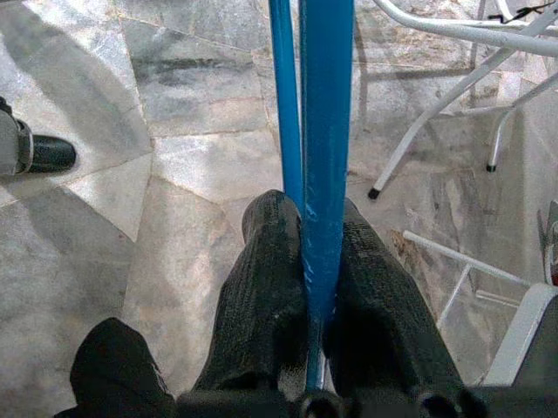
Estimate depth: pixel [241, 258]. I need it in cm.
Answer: 6.8 cm.
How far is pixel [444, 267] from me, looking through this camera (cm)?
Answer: 110.3 cm.
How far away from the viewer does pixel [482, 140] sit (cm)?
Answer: 110.8 cm.
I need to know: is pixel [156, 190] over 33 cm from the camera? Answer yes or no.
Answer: Yes.
